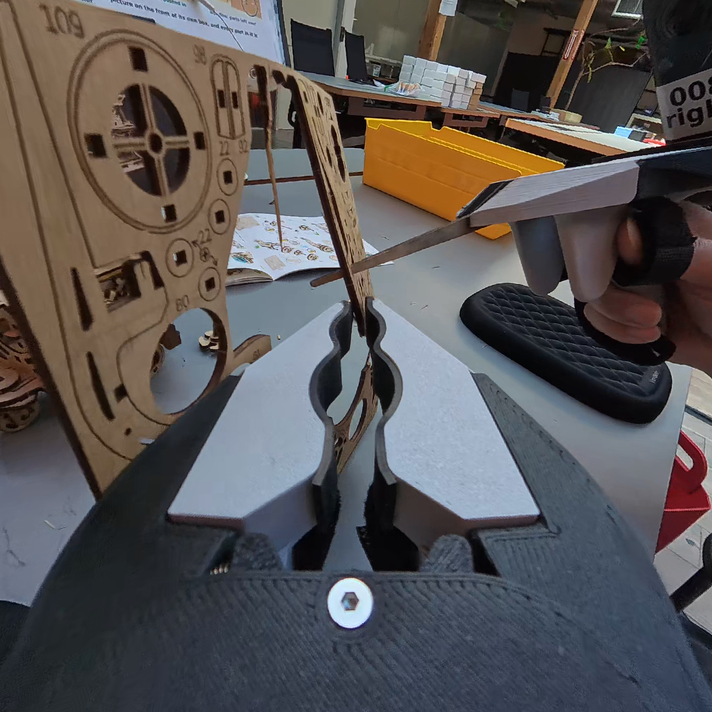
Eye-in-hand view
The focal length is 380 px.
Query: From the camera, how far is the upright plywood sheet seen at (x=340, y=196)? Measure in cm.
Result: Roughly 13.7 cm
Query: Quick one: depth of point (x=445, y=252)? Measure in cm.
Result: Roughly 49.6 cm
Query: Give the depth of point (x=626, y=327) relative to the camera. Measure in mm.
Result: Roughly 201 mm
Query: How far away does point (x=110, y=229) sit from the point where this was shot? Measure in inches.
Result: Roughly 2.4 in
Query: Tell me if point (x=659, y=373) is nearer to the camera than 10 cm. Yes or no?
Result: No
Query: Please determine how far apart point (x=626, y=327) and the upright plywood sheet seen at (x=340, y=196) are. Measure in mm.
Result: Roughly 170 mm
